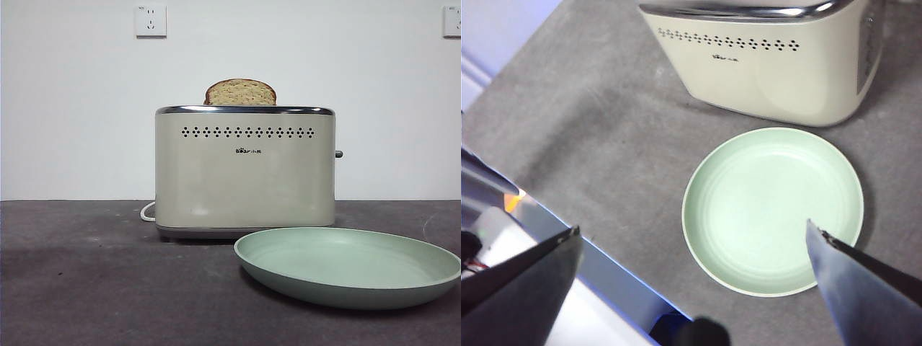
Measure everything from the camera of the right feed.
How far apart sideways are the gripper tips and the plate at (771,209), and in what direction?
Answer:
8.7cm right.
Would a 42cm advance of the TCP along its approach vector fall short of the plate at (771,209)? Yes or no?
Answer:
No
